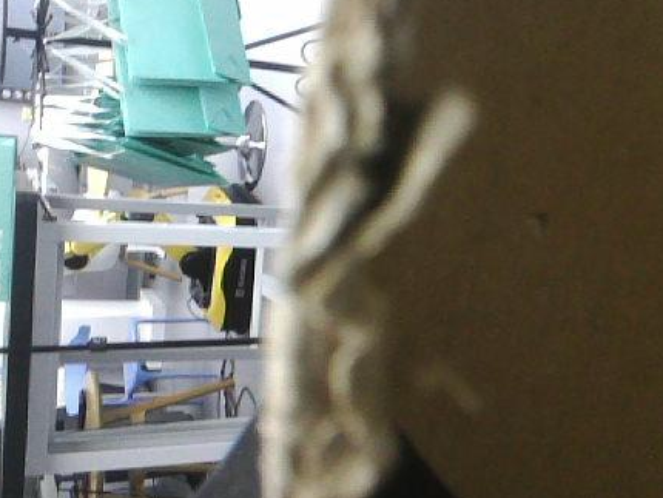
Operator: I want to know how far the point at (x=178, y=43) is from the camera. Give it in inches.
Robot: 79 inches
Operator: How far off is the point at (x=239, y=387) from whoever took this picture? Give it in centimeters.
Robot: 381 centimeters
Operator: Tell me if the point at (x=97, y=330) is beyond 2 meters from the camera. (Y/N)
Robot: Y
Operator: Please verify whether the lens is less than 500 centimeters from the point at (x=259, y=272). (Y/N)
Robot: Y
